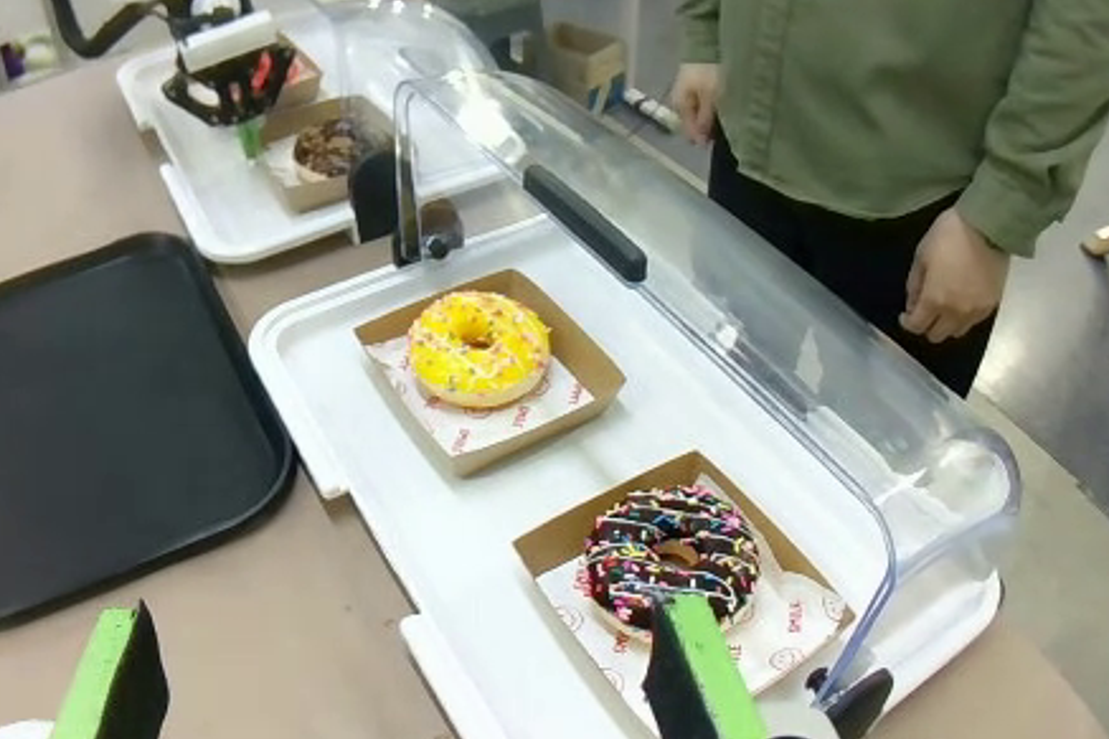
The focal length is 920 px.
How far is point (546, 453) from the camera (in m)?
0.570
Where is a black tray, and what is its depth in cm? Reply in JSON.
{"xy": [92, 427], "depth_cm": 61.0}
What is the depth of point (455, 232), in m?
0.691
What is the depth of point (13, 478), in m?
0.577
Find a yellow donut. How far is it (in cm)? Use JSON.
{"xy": [480, 349], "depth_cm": 61.4}
